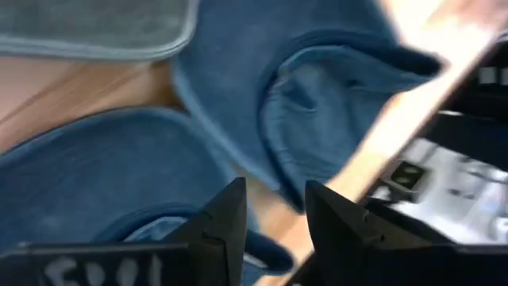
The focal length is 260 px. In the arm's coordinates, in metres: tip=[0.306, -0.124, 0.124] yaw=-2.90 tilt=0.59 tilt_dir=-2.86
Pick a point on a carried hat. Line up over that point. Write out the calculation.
Carried hat: pixel (124, 170)
Where the gripper would land: (188, 131)
Gap right in the picture ≈ -0.048 m
Gap up in the picture ≈ -0.024 m
Picture right, in the arm's axes = (cos(yaw), sin(yaw)) = (cos(-2.90), sin(-2.90)) = (-0.971, -0.239)
Picture up, in the arm's axes = (-sin(yaw), cos(yaw)) = (0.239, -0.971)
Move = gap right · picture right + gap up · picture up = -0.048 · (-0.971, -0.239) + (-0.024) · (0.239, -0.971) = (0.041, 0.035) m
New position = tip + move = (0.306, -0.124) + (0.041, 0.035) = (0.347, -0.089) m
Distance to move = √(0.041² + 0.035²) = 0.054 m
Lined up before moving (within 0.02 m)? 0.054 ≥ 0.02, so no
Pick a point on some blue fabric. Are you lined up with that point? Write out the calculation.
Blue fabric: pixel (255, 32)
Where the gripper would land: (188, 131)
Gap right in the picture ≈ 0.058 m
Gap up in the picture ≈ 0.072 m
Picture right, in the arm's axes = (cos(yaw), sin(yaw)) = (cos(-2.90), sin(-2.90)) = (-0.971, -0.239)
Picture up, in the arm's axes = (-sin(yaw), cos(yaw)) = (0.239, -0.971)
Move = gap right · picture right + gap up · picture up = 0.058 · (-0.971, -0.239) + 0.072 · (0.239, -0.971) = (-0.039, -0.084) m
New position = tip + move = (0.306, -0.124) + (-0.039, -0.084) = (0.267, -0.208) m
Distance to move = √((-0.039)² + (-0.084)²) = 0.093 m
Lined up (within 0.02 m)? 0.093 ≥ 0.02, so no
